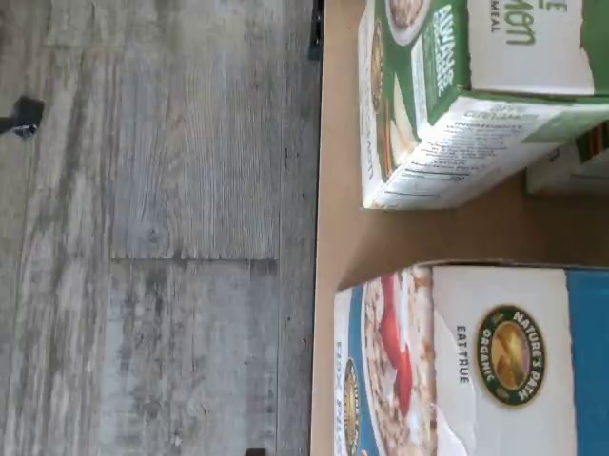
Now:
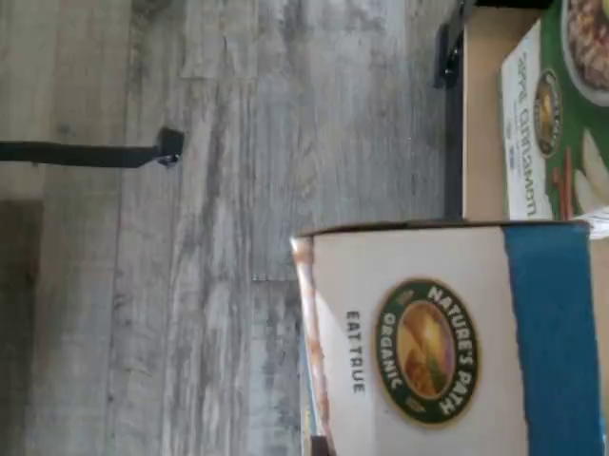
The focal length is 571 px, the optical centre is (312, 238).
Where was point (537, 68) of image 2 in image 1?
[373, 22]
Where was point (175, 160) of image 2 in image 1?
[33, 130]
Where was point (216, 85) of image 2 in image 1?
[81, 53]
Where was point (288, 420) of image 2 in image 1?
[144, 406]
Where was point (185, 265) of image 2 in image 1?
[38, 242]
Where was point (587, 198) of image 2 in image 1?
[397, 147]
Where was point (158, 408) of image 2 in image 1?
[3, 394]
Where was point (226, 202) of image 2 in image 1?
[86, 175]
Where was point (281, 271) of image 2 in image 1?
[143, 248]
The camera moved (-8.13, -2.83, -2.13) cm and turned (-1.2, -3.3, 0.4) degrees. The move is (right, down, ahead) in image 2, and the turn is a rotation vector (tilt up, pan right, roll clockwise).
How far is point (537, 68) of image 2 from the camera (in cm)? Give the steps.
Match in image 1: (373, 22)
Lens distortion: small
Without the rotation = (373, 22) rotated by (1.2, 3.3, -0.4) degrees = (406, 6)
Disparity in x = 406 - 537 = -131 px
Pixels from centre = 406 - 312 = 94 px
Depth = (focal length × move right - pixels from centre × move ahead) / disparity = (571 × (-8.13) - 94 × (-2.13)) / (-131) = (-4642.23 - (-200.22)) / (-131) = -4442.01 / (-131) = 33.9 cm
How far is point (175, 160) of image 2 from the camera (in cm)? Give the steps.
Match in image 1: (33, 130)
Lens distortion: small
Without the rotation = (33, 130) rotated by (1.2, 3.3, -0.4) degrees = (71, 122)
Disparity in x = 71 - 175 = -104 px
Pixels from centre = 71 - 312 = -241 px
Depth = (focal length × move right - pixels from centre × move ahead) / disparity = (571 × (-8.13) - (-241) × (-2.13)) / (-104) = (-4642.23 - 513.33) / (-104) = -5155.56 / (-104) = 49.6 cm
